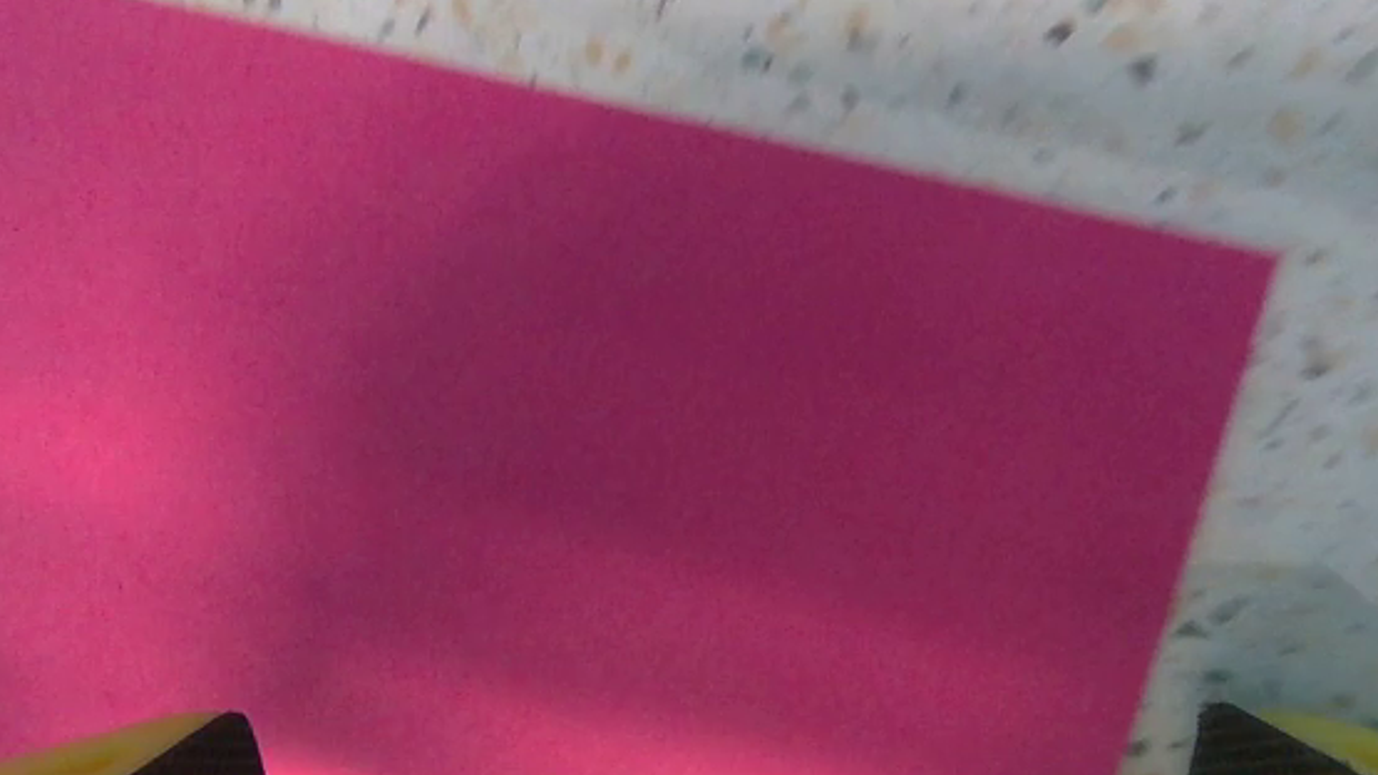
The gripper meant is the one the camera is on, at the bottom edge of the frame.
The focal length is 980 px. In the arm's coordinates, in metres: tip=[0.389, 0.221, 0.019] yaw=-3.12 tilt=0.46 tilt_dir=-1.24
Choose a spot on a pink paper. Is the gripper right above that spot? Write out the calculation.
Pink paper: at (669, 515)
Spot straight below the gripper: (741, 725)
Offset right in the image ≈ -0.008 m
Offset up in the image ≈ 0.022 m
Image right, in the arm's axes = (cos(yaw), sin(yaw)) = (cos(-3.12), sin(-3.12)) = (-1.000, -0.022)
Image up, in the arm's axes = (-sin(yaw), cos(yaw)) = (0.022, -1.000)
Move = offset right * image right + offset up * image up = -0.008 * (-1.000, -0.022) + 0.022 * (0.022, -1.000) = (0.008, -0.022) m
New position = tip + move = (0.389, 0.221) + (0.008, -0.022) = (0.397, 0.199) m
Distance to move = sqrt(0.008^2 + (-0.022)^2) = 0.023 m
Lined up (within 0.02 m)? 0.023 >= 0.02, so no
